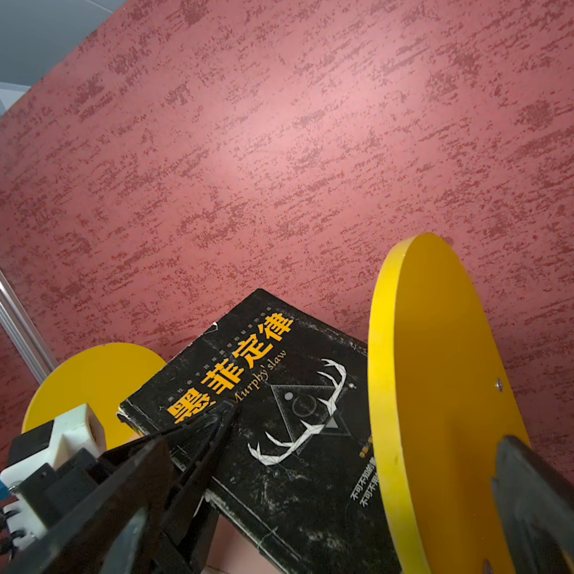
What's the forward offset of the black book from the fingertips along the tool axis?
2.3 inches
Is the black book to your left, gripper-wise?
yes
